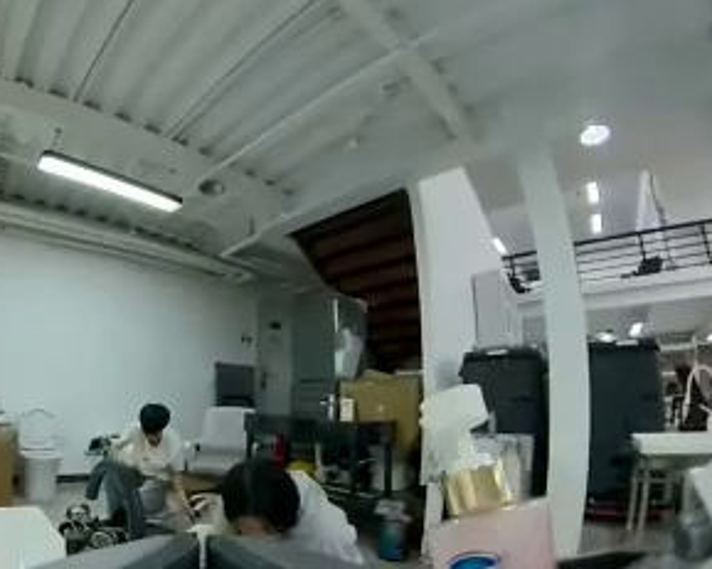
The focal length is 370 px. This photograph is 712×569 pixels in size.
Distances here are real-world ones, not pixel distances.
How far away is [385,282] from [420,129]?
5.733 feet

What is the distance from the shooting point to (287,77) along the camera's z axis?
2.301 metres

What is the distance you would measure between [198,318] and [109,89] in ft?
9.647

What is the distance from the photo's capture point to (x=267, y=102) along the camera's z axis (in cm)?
248.0

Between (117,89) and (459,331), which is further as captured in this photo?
(459,331)

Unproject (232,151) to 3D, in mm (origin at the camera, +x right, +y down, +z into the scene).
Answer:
(-928, -1116, 2911)

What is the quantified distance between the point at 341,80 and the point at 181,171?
1350 millimetres

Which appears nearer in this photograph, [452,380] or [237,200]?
[452,380]

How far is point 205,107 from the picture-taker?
2.396m

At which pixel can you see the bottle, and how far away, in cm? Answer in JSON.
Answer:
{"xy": [493, 513], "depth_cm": 17.9}

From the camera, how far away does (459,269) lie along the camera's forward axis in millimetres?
3577

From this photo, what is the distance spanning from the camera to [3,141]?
79.40 inches

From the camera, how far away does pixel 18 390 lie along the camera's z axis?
7.633 feet

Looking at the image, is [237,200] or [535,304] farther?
[535,304]

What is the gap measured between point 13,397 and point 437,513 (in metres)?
3.552

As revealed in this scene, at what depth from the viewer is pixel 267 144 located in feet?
9.501

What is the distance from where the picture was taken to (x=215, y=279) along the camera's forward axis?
4665 mm

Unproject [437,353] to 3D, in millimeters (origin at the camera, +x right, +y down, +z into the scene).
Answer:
(602, 485, 2828)
